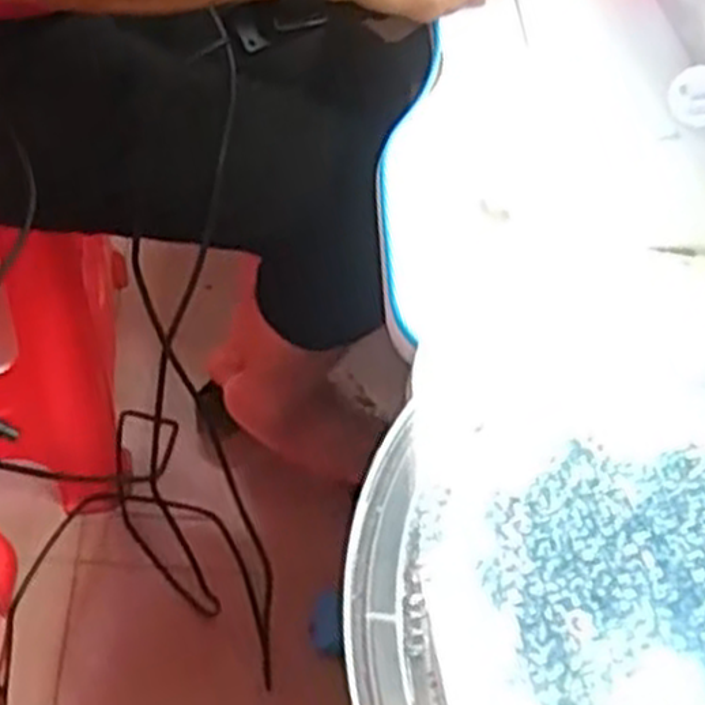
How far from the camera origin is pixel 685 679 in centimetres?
32.3

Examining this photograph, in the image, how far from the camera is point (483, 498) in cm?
34.4

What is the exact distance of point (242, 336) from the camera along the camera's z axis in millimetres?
1078

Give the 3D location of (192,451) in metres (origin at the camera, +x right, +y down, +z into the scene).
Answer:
(-0.183, 0.109, 1.191)

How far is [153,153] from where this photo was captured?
682 millimetres

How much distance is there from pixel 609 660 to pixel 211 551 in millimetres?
818

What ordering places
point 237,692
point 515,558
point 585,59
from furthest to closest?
point 237,692
point 585,59
point 515,558

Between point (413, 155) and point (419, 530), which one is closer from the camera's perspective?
point (419, 530)

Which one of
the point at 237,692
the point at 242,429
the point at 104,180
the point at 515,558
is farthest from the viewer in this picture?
the point at 242,429

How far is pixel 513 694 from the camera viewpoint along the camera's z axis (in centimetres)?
31.7

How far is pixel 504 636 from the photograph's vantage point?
323 mm

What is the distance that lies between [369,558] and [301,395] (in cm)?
74.0

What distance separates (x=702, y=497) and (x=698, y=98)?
12.17 inches

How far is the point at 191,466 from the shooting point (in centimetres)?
119.0

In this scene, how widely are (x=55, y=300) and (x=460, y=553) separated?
0.734m

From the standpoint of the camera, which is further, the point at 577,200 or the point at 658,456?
the point at 577,200

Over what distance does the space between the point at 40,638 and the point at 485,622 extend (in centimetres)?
82.4

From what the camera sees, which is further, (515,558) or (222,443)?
(222,443)

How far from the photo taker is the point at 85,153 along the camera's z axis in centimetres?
67.2

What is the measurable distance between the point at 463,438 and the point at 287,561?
0.751 meters

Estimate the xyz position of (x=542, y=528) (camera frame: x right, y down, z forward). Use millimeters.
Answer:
(58, 53, 337)

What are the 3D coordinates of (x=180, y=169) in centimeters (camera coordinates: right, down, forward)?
(-12.0, -12.7, 70.2)

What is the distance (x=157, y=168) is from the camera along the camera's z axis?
0.698 meters
